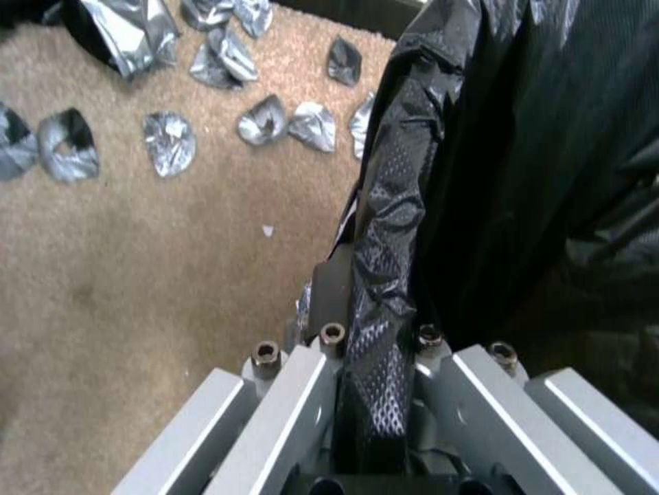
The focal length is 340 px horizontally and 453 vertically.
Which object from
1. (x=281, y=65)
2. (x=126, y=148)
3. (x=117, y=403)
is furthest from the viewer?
(x=281, y=65)

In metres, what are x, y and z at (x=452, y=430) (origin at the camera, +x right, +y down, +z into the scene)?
(0.033, 0.037, 0.090)

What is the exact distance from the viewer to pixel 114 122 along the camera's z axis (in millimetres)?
350

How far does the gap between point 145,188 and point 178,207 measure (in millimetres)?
35

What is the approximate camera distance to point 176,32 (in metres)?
0.340

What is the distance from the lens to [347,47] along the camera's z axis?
460 millimetres

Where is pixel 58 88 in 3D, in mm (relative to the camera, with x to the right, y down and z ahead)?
(-277, -122, 341)

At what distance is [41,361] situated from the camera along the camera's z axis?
0.288 m

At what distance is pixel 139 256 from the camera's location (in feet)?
1.082

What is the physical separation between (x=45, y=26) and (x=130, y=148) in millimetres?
131

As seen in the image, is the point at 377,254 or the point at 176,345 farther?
the point at 176,345

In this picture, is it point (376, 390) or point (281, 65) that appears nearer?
point (376, 390)

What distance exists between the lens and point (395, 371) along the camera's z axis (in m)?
0.093

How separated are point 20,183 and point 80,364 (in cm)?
14.1

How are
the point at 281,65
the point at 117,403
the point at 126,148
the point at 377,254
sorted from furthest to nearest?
the point at 281,65
the point at 126,148
the point at 117,403
the point at 377,254

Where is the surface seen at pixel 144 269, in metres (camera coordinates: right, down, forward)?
(-0.181, 0.017, 0.329)

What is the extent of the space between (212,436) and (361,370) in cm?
4.1

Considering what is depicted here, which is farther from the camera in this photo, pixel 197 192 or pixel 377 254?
pixel 197 192

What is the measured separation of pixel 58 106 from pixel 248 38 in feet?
0.696

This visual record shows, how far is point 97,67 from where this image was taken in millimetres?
357

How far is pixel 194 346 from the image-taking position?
0.326 m

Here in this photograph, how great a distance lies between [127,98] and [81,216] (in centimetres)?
10.7

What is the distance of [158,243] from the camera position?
0.338 metres
